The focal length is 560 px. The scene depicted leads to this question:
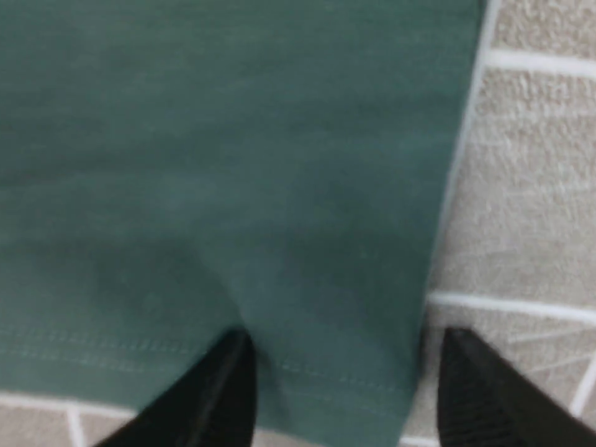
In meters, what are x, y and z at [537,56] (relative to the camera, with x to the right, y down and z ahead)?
(0.036, -0.025, 0.082)

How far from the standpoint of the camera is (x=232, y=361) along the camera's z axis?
99mm

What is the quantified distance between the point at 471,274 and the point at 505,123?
0.104ft

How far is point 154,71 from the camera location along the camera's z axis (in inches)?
3.52

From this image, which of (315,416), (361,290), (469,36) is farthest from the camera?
(315,416)

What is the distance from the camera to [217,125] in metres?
0.094

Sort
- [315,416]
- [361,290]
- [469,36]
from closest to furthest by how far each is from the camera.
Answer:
[469,36] < [361,290] < [315,416]

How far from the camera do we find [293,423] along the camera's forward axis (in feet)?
0.434

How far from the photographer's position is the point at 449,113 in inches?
3.43

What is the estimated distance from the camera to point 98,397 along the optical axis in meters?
0.138

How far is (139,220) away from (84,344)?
1.50 inches

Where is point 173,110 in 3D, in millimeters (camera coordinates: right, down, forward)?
(-20, -18, 93)

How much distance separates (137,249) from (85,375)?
0.139ft

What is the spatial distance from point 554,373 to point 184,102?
0.310ft

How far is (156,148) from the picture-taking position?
0.097 meters

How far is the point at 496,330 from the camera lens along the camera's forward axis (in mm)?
114

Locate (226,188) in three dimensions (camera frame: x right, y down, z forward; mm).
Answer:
(-13, -6, 100)

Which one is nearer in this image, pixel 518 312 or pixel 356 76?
pixel 356 76

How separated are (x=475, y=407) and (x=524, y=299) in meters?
0.028

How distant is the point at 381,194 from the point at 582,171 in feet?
0.110

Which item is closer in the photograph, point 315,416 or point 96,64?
point 96,64

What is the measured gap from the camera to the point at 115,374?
13.2 centimetres

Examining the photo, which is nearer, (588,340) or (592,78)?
(592,78)
